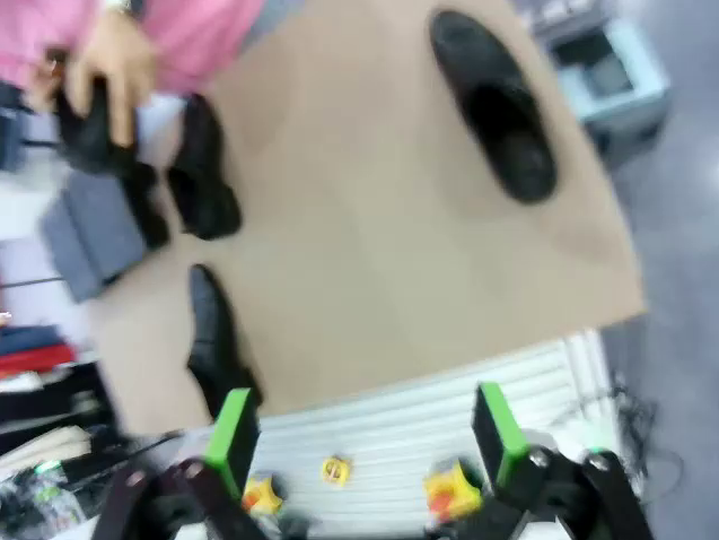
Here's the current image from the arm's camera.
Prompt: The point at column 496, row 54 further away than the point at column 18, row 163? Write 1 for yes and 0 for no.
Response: 0

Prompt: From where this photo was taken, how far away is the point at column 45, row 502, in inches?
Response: 88.0 inches.

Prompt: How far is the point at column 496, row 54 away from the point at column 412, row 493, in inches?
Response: 29.6 inches.

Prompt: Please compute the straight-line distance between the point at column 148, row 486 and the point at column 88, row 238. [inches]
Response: 33.7 inches.

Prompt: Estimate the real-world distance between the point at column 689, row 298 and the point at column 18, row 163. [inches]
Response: 152.5 inches.

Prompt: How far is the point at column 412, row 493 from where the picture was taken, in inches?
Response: 28.4 inches.

